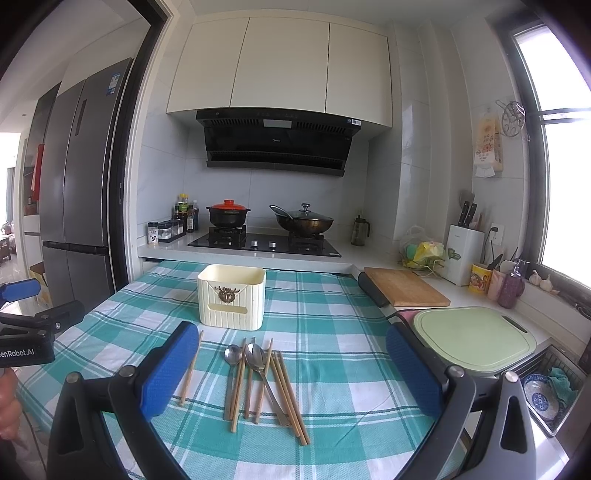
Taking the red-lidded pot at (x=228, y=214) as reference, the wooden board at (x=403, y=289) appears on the right side in the photo.
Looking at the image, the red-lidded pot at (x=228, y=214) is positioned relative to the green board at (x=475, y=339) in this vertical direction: up.
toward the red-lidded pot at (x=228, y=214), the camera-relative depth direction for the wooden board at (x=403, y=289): farther
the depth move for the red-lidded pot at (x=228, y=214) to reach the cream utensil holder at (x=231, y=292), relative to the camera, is closer
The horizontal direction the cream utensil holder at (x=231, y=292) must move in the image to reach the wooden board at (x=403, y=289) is right.
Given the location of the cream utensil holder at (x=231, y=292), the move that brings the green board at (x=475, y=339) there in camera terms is 0.569 metres to the left, 0.112 metres up and 0.126 metres forward.
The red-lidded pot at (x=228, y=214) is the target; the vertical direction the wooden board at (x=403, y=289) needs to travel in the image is up.
